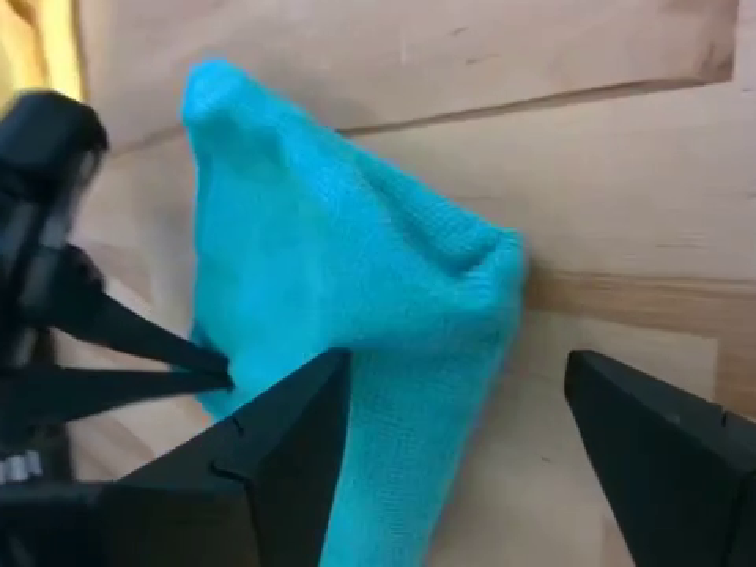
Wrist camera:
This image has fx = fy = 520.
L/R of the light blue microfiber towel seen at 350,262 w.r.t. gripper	left
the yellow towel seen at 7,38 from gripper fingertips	41 cm
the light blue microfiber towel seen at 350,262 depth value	11 cm
